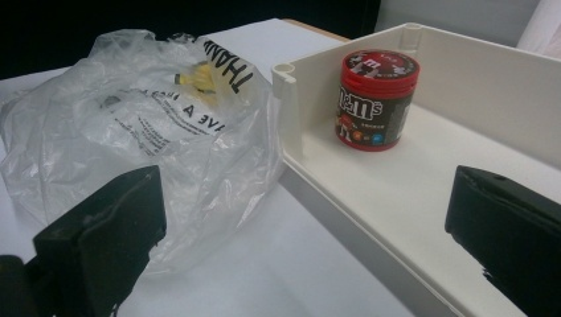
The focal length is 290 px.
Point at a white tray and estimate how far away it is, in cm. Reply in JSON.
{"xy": [482, 124], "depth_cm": 28.6}
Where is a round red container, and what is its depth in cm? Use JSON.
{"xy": [380, 71], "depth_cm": 22.9}
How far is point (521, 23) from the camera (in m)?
1.167
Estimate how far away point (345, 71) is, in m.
0.242
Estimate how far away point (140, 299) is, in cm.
17.4
